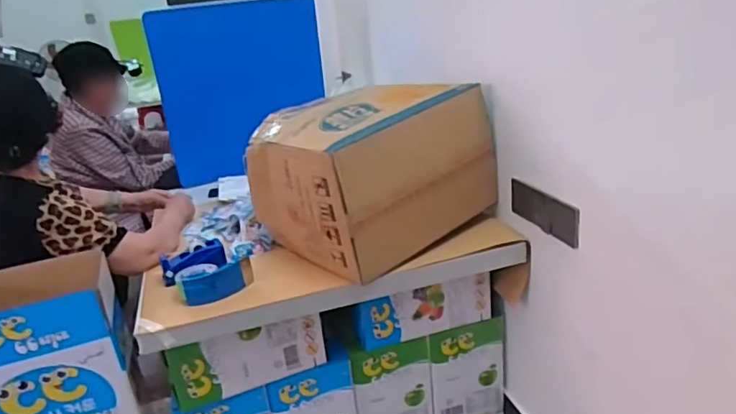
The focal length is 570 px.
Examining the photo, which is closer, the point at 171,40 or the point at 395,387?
the point at 395,387

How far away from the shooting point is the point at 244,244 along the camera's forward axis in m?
1.429

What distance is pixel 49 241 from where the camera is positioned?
124.2 centimetres

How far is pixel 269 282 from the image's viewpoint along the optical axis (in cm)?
126.1

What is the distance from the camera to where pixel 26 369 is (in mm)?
1093

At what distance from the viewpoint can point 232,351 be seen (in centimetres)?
126.0

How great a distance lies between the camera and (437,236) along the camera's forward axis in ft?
4.402

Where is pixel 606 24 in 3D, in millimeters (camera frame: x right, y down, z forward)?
(420, -320, 1001)

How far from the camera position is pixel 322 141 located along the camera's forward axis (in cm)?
114.3

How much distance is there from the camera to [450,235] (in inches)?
54.46

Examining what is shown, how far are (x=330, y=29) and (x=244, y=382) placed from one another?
168.4cm

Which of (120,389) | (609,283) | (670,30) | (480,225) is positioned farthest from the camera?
(480,225)

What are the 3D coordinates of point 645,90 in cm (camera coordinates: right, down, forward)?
(46.4, -19.4, 94.9)

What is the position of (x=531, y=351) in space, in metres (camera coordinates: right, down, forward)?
(0.413, 0.366, 1.412)

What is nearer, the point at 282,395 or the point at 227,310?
the point at 227,310

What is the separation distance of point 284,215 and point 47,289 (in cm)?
55.3

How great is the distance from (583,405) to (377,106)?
78.4cm

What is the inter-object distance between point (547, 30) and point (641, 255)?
0.476 m

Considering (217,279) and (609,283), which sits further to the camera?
(217,279)

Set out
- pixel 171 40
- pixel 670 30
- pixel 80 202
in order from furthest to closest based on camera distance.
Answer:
pixel 171 40
pixel 80 202
pixel 670 30

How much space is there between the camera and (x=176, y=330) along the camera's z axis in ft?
3.788

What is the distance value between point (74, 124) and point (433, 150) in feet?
4.010

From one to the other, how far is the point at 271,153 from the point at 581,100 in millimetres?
652
